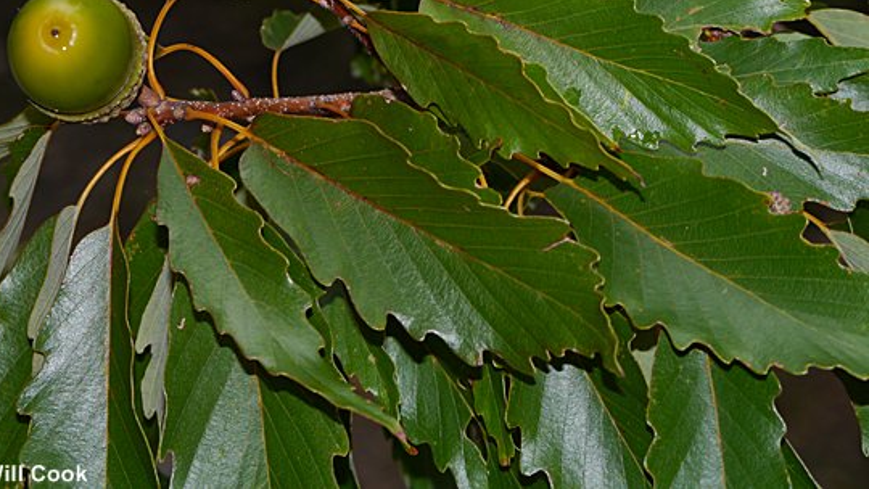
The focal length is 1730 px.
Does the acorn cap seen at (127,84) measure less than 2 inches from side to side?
yep

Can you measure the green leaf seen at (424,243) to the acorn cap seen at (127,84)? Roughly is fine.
5 centimetres

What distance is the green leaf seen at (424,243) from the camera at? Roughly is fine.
24 centimetres

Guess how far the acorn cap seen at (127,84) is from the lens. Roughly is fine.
26 centimetres

